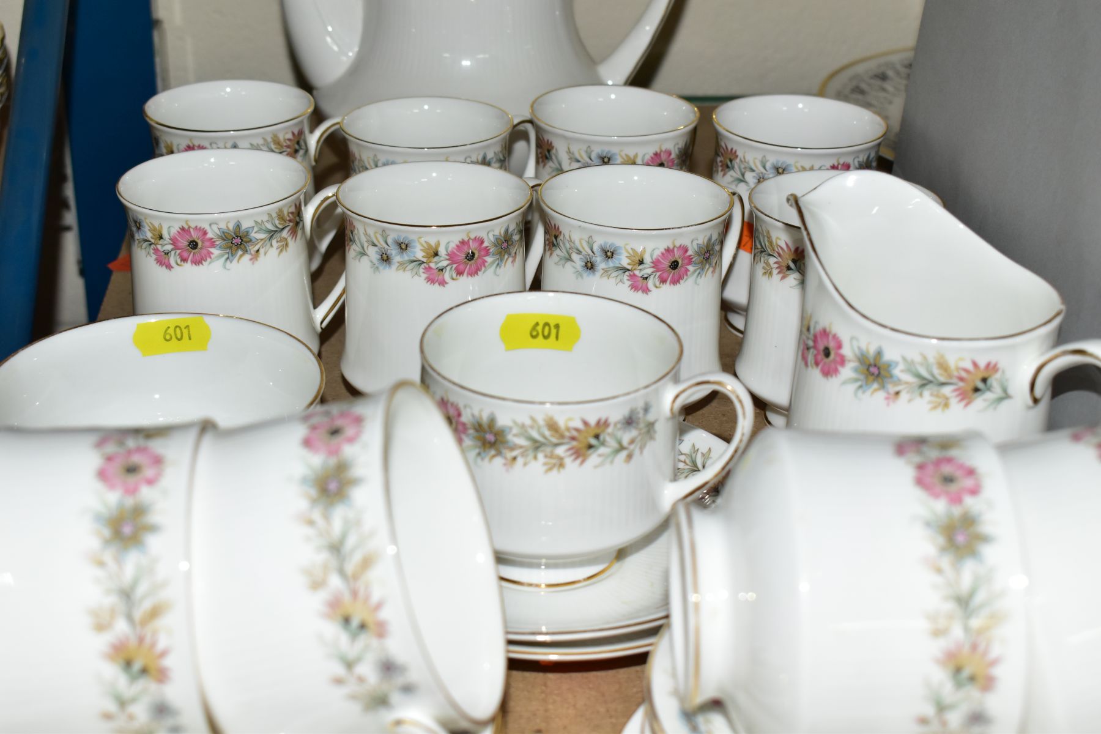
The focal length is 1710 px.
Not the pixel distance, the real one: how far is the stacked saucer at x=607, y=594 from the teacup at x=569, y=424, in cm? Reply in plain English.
Looks like 7.3 cm.

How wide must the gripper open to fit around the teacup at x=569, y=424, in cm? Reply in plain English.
8.8 cm

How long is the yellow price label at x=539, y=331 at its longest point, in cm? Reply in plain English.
Looks like 2.7 cm.

